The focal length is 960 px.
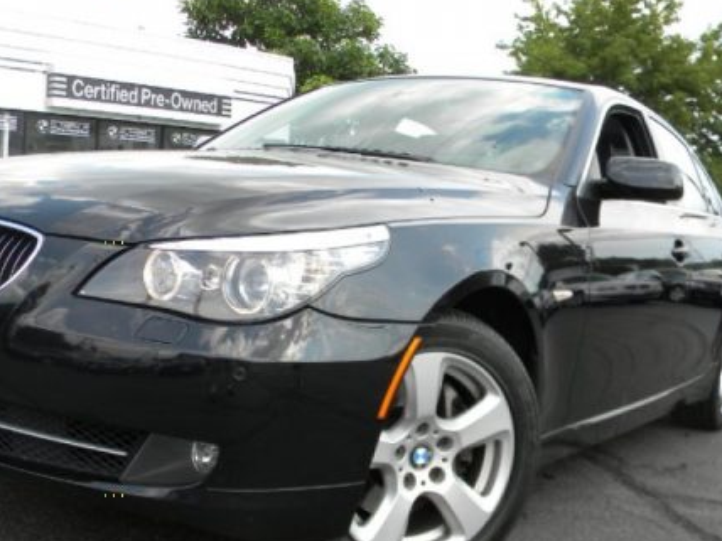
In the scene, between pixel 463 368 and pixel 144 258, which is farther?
pixel 463 368

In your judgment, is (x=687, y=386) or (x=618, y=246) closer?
(x=618, y=246)

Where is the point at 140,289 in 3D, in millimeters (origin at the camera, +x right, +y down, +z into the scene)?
(-495, 41, 2148)

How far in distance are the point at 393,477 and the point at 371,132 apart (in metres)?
1.59

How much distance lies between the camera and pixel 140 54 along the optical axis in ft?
69.5

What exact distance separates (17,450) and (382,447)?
88cm

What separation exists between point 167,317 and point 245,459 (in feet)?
1.18

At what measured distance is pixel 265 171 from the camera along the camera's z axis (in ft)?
8.97

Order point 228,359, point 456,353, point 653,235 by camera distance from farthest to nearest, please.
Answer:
point 653,235 > point 456,353 > point 228,359

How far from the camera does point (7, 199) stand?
2427mm

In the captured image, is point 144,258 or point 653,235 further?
point 653,235

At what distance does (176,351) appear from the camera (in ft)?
6.79

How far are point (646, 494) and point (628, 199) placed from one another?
1.19m

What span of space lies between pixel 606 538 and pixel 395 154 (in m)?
1.49

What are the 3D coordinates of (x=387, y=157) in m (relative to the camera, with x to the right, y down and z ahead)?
(0.09, -0.39, 3.38)

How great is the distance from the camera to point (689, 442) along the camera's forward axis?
16.0ft

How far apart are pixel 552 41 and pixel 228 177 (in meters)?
21.5

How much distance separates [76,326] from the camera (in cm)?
212

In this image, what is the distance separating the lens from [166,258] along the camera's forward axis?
7.15ft

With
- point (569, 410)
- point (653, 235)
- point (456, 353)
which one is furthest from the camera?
point (653, 235)

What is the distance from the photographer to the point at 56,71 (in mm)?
19638

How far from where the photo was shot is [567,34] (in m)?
23.4

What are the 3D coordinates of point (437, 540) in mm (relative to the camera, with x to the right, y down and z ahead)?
(209, 734, 2610)
